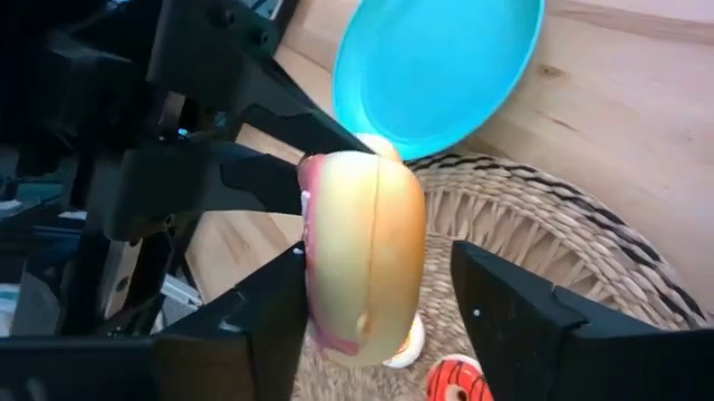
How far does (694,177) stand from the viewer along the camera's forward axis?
7.32 inches

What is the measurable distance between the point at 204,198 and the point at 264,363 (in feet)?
0.210

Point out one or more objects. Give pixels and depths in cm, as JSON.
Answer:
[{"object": "empty teal plate", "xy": [434, 67], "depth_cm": 31.1}]

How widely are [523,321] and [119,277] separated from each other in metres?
0.135

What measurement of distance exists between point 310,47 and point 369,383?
37.9cm

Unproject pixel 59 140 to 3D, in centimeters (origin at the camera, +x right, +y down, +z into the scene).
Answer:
(-8.5, -1.7, 10.4)

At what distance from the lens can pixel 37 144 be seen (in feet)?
0.341

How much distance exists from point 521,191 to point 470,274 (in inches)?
6.80

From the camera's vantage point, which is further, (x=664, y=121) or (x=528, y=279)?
(x=664, y=121)

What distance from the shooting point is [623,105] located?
0.699ft

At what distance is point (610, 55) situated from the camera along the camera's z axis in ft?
0.728

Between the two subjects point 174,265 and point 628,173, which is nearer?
point 628,173

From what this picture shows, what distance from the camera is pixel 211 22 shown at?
9.5cm

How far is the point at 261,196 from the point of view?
116mm

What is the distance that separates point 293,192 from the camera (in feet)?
0.387

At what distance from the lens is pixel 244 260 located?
468 millimetres

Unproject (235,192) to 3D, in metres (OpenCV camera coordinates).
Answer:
(-0.037, -0.002, 0.115)
